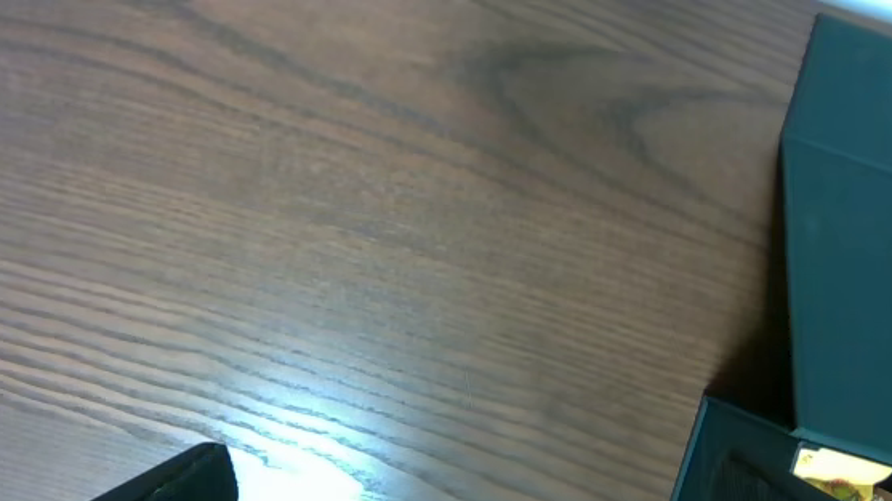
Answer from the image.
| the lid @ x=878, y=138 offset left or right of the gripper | 9.9 inches right |
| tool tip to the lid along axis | 10.1 inches |
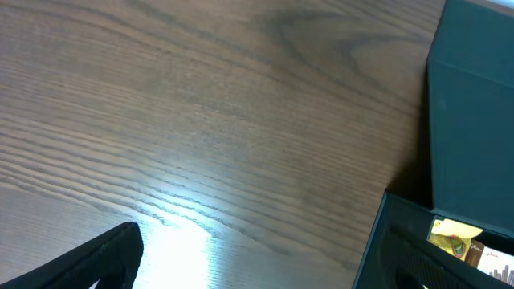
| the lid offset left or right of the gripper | 9.9 inches right |
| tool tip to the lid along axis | 10.0 inches |
